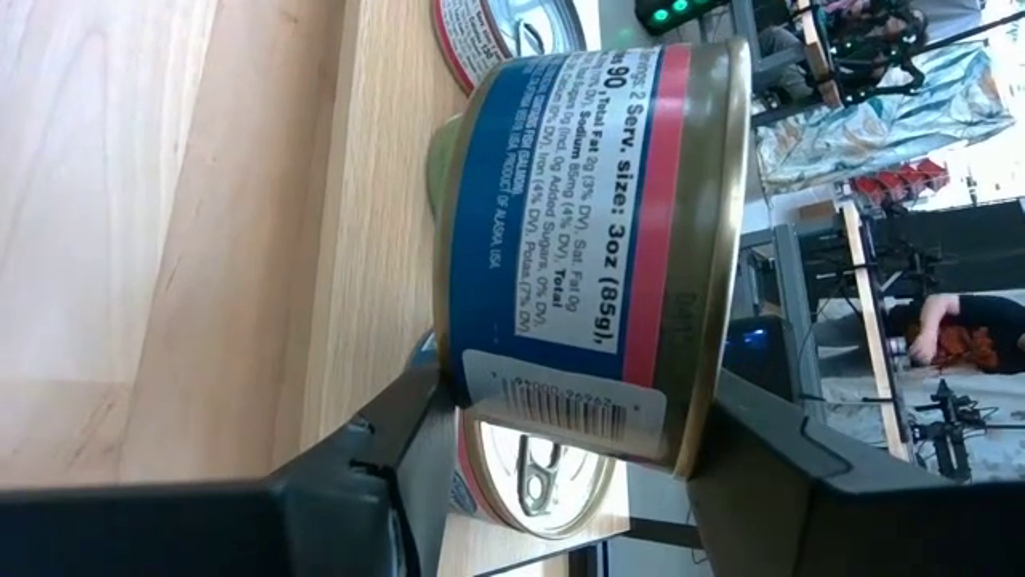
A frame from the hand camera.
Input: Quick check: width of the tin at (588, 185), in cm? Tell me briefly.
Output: About 4.6 cm, judging by the image.
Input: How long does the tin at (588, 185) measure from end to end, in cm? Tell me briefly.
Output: Approximately 6.6 cm.
